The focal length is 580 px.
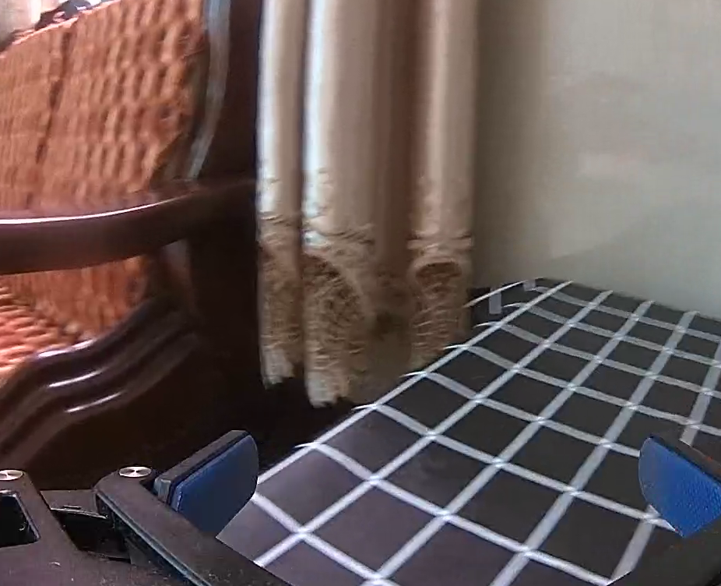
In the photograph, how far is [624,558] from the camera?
0.650 ft

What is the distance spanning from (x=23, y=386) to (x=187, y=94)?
36.7 centimetres

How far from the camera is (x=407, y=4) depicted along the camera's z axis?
50.4 cm

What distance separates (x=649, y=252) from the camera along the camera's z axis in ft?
1.63

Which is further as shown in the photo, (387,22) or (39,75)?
(39,75)

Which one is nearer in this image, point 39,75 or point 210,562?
point 210,562

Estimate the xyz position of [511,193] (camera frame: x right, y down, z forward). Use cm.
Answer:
(15.4, -10.3, 58.0)

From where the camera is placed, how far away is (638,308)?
1.489 feet

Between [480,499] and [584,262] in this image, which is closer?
[480,499]

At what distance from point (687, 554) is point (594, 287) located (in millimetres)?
515

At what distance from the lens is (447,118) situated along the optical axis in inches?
20.55

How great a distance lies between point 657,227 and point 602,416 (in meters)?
0.27

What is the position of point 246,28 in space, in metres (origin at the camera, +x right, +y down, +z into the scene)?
(-0.137, -0.295, 0.602)

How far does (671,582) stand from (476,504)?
0.19m

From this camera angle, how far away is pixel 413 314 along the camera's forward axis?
0.59 m

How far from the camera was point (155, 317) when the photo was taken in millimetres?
647

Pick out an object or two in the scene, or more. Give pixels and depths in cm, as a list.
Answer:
- checked worktop (490, 460): 26.8 cm
- wooden sofa (22, 241): 43.1 cm

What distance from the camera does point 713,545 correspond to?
64 millimetres
